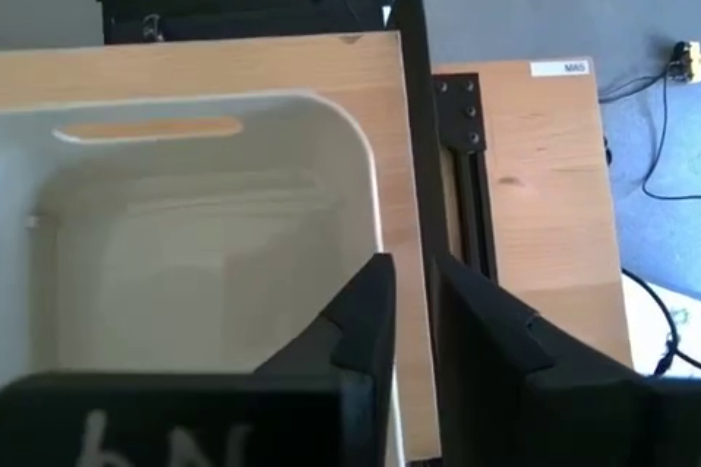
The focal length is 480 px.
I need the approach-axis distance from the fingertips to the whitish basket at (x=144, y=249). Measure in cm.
In the pointing direction, the distance still to close between the jaws and the whitish basket at (x=144, y=249) is 9.2 cm.
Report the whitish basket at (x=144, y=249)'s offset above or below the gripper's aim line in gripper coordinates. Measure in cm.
In the tool frame, the vertical correction needed to align with the whitish basket at (x=144, y=249) is 3.6 cm down.
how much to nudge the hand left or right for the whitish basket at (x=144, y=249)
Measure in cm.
The arm's lateral step to align the jaws with the whitish basket at (x=144, y=249) is 10.5 cm to the left.
